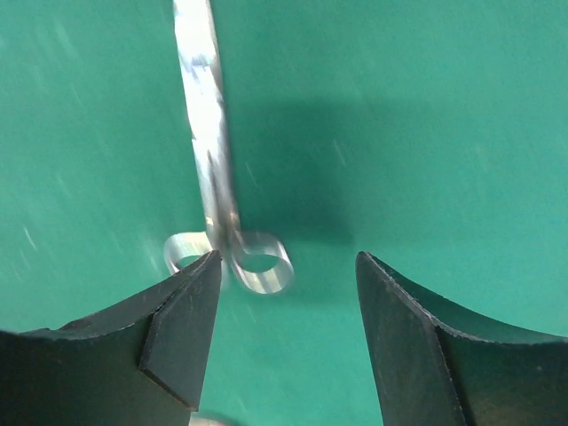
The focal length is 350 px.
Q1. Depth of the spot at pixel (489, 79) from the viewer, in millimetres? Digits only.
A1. 122

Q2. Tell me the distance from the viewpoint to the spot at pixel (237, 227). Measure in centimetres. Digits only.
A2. 15

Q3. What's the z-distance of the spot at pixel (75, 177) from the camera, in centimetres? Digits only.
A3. 13

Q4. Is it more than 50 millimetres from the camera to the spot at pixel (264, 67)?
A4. yes

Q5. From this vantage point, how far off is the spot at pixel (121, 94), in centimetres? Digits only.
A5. 12

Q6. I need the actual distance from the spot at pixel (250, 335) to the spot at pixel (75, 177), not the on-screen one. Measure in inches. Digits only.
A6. 4

